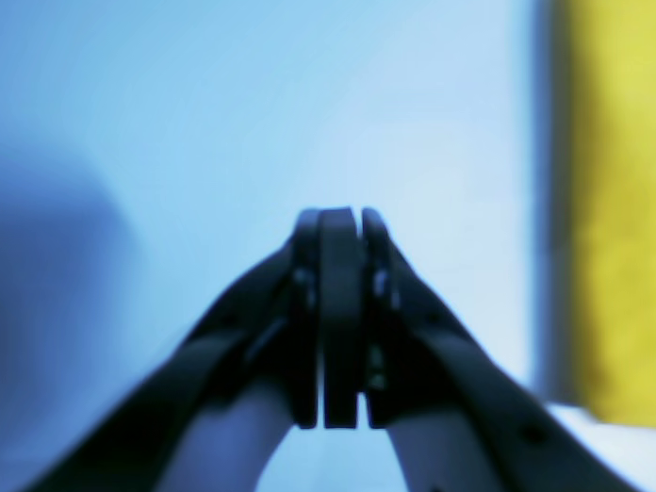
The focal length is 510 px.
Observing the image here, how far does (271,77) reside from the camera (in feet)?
0.692

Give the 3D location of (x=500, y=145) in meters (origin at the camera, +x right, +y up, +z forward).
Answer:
(0.072, 0.042, 0.213)

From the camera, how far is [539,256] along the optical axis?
206mm

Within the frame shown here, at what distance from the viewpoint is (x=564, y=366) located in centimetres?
19.9

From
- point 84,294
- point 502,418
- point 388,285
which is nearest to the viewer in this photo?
point 502,418

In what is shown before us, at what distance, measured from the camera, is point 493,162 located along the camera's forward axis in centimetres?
21.2

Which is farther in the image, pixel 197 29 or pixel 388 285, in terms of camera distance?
pixel 197 29

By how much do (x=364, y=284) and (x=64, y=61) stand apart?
0.582 ft

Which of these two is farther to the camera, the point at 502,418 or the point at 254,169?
the point at 254,169

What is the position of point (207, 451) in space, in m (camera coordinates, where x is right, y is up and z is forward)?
(-0.016, -0.027, 0.068)

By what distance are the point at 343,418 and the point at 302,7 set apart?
0.592ft

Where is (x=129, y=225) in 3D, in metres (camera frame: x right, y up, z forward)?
(-0.076, 0.008, 0.196)

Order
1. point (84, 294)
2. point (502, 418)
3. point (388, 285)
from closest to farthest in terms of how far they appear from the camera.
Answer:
point (502, 418) → point (388, 285) → point (84, 294)

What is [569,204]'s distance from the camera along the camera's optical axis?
21.0 cm

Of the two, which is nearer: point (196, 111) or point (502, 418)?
point (502, 418)

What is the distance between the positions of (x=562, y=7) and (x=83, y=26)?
0.205 meters

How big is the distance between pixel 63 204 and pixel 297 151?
0.301 ft

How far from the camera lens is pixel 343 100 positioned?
212mm

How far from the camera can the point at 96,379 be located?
186 millimetres

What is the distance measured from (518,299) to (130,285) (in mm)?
150

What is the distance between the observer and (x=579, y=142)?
21.4 cm

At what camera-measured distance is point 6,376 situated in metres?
0.184
